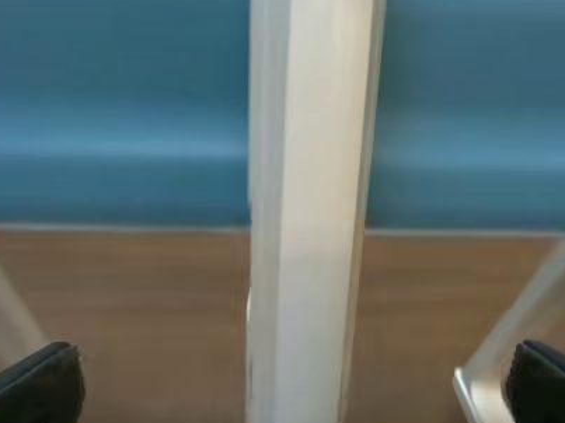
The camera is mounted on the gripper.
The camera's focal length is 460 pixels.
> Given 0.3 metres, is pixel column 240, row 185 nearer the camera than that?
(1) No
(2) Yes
2
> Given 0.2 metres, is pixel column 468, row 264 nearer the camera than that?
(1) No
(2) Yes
1
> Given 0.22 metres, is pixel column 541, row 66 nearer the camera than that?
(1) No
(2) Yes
2
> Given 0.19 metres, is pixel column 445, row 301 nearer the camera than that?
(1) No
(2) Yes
1
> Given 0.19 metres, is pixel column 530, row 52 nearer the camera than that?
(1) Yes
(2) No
1
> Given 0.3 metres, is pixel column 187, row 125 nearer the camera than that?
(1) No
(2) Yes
2
